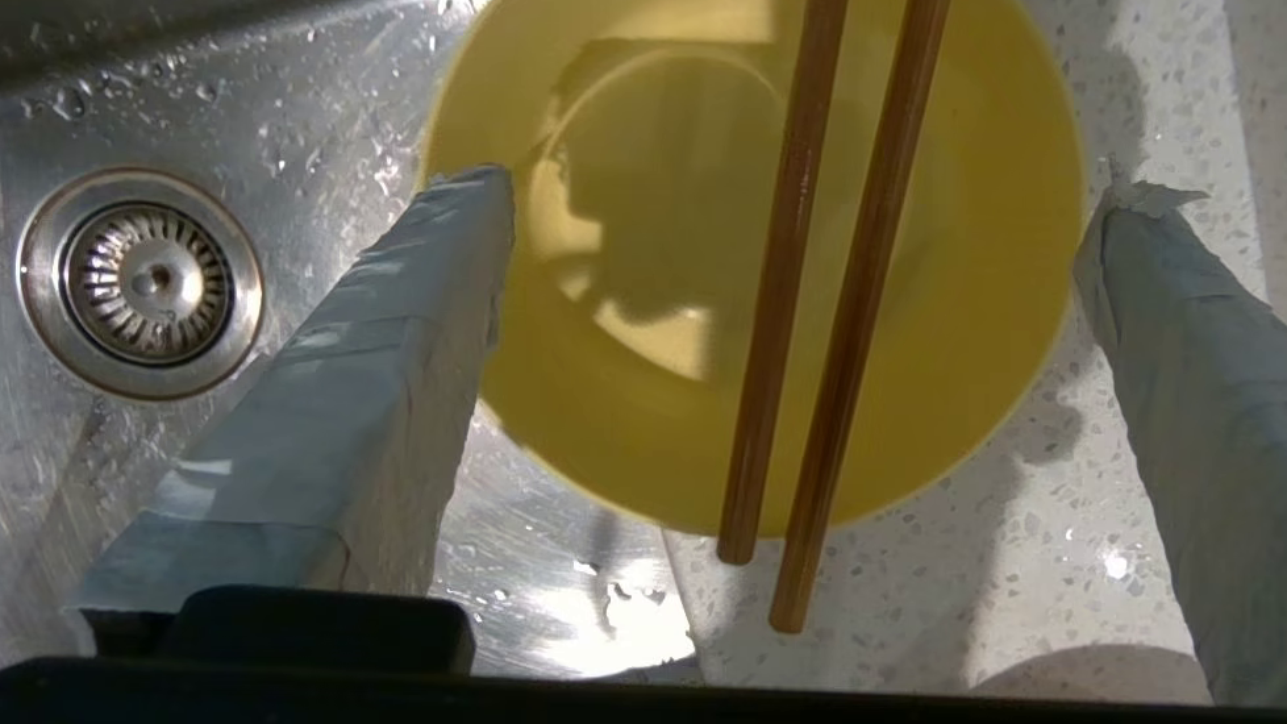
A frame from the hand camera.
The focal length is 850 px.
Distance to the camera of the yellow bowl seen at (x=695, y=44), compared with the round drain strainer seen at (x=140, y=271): closer.
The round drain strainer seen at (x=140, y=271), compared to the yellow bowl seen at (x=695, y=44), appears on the left side in the image.
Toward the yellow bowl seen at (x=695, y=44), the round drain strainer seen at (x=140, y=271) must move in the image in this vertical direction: up.
